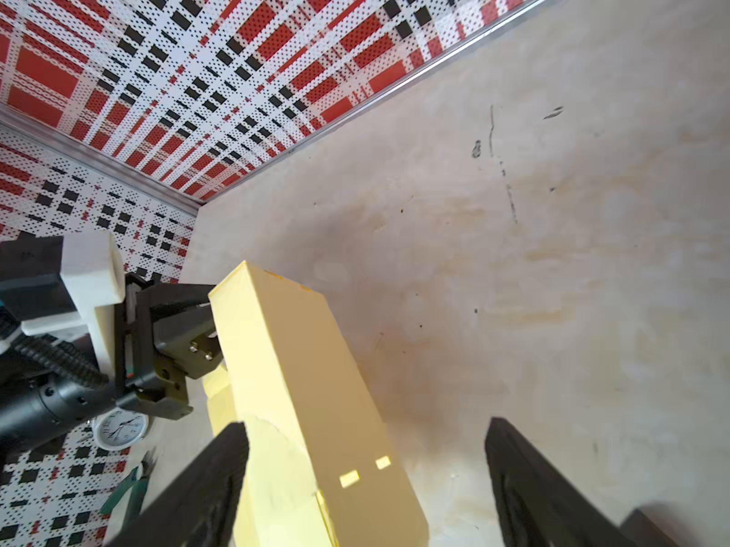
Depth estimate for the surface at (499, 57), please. The surface at (499, 57) sits about 36.2 centimetres away.
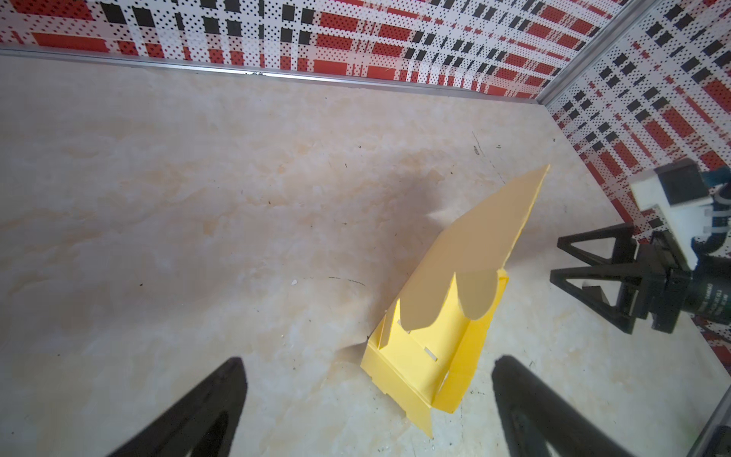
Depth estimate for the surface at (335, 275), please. The surface at (335, 275) sits about 32.0 centimetres away.
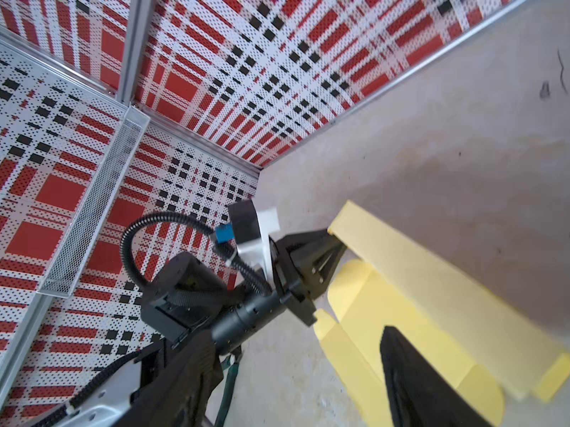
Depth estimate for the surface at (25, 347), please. The surface at (25, 347) sits about 51.6 centimetres away.
